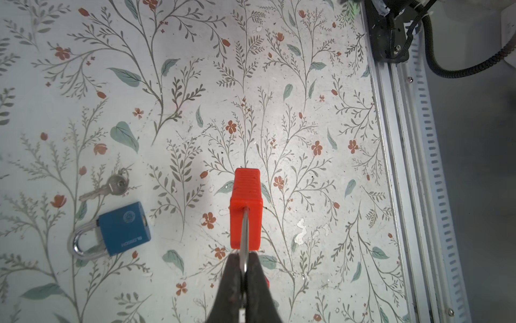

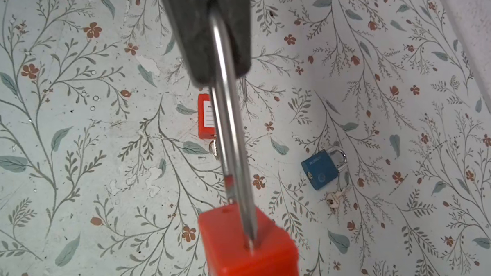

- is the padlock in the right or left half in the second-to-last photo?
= left
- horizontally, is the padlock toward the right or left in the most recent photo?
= right
